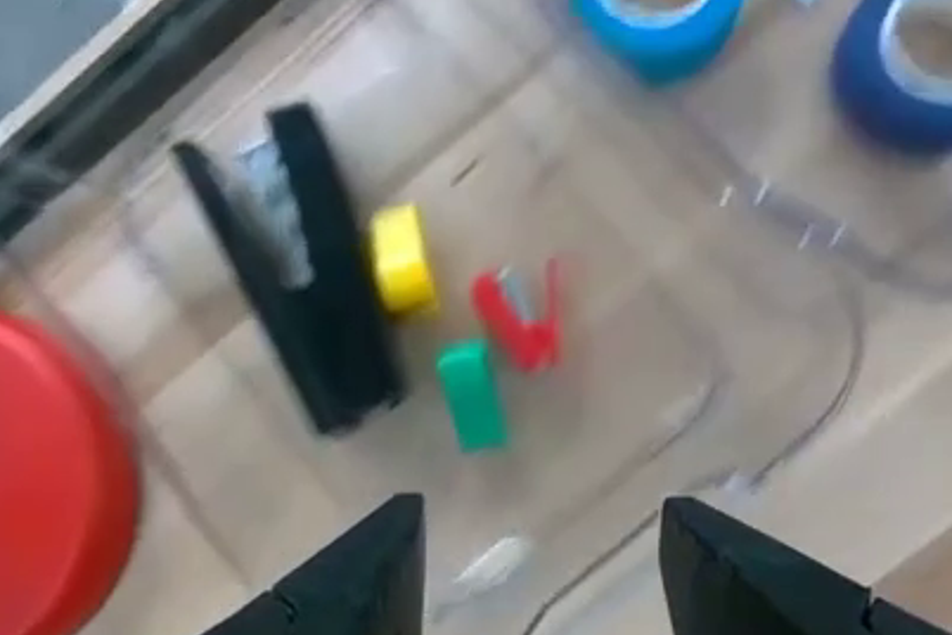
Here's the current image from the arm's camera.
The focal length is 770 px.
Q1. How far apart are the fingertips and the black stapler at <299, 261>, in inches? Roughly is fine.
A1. 8 inches.

